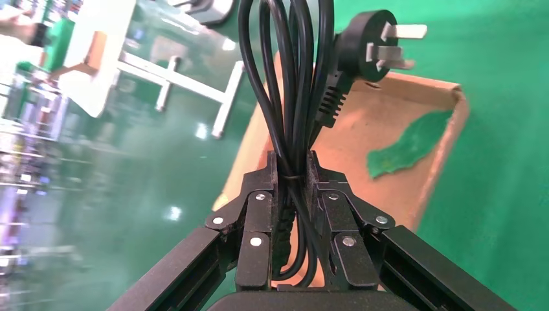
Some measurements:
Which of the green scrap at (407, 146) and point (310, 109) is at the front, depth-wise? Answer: Point (310, 109)
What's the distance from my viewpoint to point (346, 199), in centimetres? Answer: 12.0 centimetres
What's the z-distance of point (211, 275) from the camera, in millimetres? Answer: 99 millimetres
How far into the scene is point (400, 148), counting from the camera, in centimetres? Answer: 29.2 centimetres
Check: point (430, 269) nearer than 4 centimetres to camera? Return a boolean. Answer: False
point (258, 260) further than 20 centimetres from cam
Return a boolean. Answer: False
